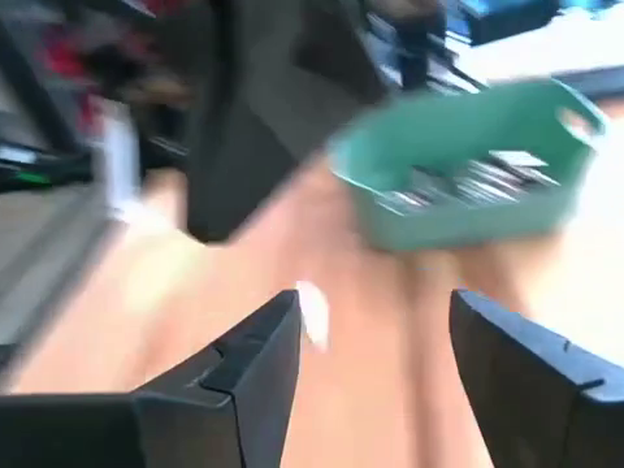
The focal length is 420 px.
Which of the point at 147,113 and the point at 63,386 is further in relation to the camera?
the point at 63,386

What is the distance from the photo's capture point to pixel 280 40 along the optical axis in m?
0.121

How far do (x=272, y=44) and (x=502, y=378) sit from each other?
10.4cm

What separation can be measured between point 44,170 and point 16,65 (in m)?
2.024

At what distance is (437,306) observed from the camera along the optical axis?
30.4 cm

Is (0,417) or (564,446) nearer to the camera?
(0,417)

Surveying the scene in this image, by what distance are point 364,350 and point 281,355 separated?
0.723ft

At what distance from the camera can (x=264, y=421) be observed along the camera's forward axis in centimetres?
7.2

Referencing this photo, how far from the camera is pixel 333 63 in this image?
131mm

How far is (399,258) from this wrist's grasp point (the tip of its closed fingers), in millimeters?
251

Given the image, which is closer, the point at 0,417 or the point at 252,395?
the point at 0,417

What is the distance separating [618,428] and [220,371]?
0.176 ft

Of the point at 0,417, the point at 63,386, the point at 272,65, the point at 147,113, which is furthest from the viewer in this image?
the point at 63,386

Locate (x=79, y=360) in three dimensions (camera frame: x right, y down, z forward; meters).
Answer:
(-0.186, 0.102, 0.351)

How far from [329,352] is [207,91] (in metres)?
0.214

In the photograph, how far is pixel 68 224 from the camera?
1.760 feet

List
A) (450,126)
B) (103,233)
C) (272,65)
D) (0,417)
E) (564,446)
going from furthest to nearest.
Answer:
(103,233), (450,126), (272,65), (564,446), (0,417)

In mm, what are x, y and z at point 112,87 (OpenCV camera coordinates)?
(-90, -67, 197)

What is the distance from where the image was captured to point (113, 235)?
49.3cm

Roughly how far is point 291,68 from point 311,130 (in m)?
0.019

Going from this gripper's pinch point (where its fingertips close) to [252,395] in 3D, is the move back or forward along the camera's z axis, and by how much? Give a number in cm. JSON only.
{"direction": "back", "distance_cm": 4.2}

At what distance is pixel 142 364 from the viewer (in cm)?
33.1

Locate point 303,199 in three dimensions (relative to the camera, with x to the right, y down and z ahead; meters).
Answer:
(-0.008, -0.037, 0.458)

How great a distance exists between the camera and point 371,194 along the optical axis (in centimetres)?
31.5

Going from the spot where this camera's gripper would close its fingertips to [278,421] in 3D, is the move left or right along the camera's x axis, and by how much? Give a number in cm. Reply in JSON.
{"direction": "left", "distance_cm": 2.4}

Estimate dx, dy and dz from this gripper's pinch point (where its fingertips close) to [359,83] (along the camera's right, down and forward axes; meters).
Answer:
(-0.002, -0.068, 0.029)

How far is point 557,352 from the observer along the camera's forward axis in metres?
0.067
